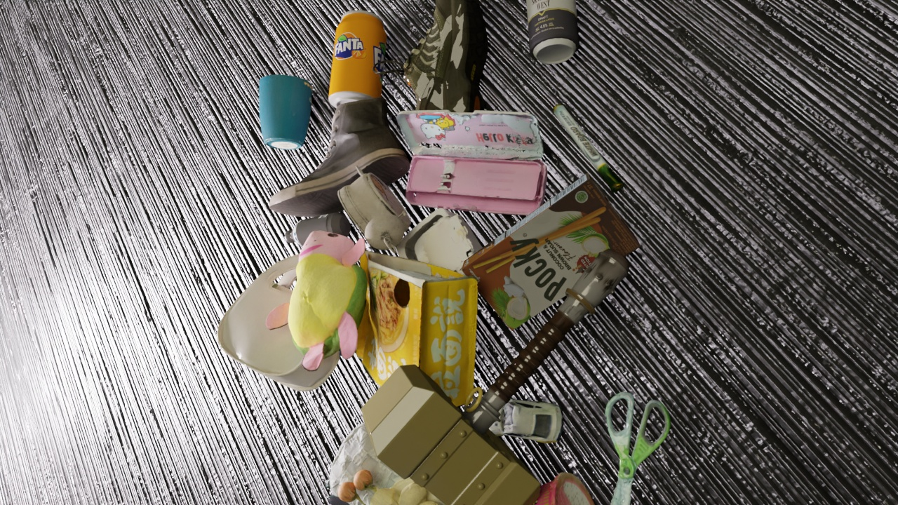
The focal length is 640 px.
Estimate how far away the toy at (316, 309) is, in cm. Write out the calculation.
Edges: (316, 230), (316, 369)
Real size ≈ 18.5 cm
Size in the image = 369 - 230 = 139 px
Distance = focal length * real size / size in the image = 640 * 18.5 / 139 = 85.2 cm
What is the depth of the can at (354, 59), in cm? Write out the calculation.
Edges: (362, 11), (354, 101)
Real size ≈ 14.0 cm
Size in the image = sqrt((362 - 354)^2 + (101 - 11)^2) = 90 px
Distance = focal length * real size / size in the image = 640 * 14.0 / 90 = 99.6 cm
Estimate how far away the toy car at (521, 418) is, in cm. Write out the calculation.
Edges: (492, 424), (559, 434)
Real size ≈ 8.3 cm
Size in the image = sqrt((559 - 492)^2 + (434 - 424)^2) = 68 px
Distance = focal length * real size / size in the image = 640 * 8.3 / 68 = 78.1 cm
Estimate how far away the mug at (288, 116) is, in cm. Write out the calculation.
Edges: (285, 75), (285, 149)
Real size ≈ 12.3 cm
Size in the image = 149 - 75 = 74 px
Distance = focal length * real size / size in the image = 640 * 12.3 / 74 = 106.4 cm
